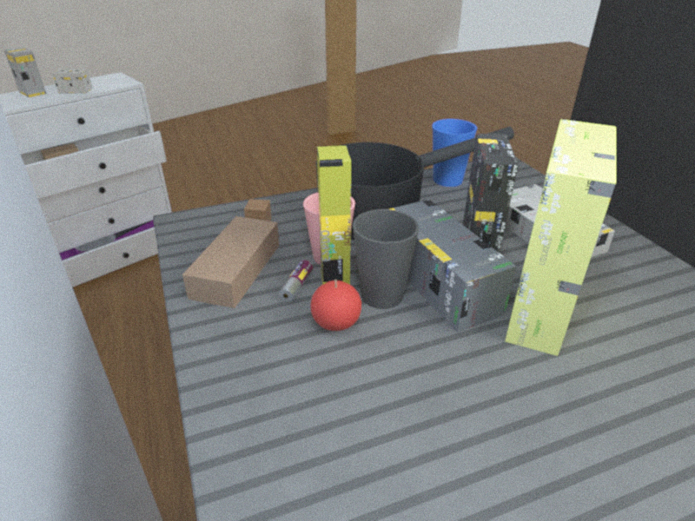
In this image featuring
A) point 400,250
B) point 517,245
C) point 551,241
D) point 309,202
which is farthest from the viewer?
point 517,245

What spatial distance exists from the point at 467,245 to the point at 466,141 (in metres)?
0.27

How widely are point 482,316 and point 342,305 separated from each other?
177mm

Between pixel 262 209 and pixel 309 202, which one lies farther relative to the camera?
pixel 262 209

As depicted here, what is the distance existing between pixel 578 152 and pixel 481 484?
1.106 feet

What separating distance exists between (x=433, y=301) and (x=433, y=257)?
0.208 feet

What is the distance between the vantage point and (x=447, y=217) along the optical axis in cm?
69.7

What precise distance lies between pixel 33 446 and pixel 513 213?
705 millimetres

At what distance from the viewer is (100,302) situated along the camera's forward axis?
6.857 feet

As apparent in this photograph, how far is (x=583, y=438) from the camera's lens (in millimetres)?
500

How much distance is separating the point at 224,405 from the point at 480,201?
388 mm

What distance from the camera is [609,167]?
0.49 meters

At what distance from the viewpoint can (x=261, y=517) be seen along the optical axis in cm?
43.5

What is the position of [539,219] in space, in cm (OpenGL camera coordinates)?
(19.3, 4.1, -51.1)

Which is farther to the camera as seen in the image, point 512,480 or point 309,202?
point 309,202

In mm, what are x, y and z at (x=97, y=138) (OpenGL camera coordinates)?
(-1046, 511, -2138)

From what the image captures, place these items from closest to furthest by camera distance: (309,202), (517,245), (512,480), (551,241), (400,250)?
(512,480) → (551,241) → (400,250) → (309,202) → (517,245)

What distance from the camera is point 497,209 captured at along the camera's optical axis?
64.7 centimetres

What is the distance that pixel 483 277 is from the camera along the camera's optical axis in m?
0.59

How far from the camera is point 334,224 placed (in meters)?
0.63

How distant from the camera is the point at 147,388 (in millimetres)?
1720

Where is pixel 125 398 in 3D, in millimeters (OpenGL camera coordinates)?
(-732, -457, -1684)

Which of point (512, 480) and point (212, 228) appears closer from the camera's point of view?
point (512, 480)
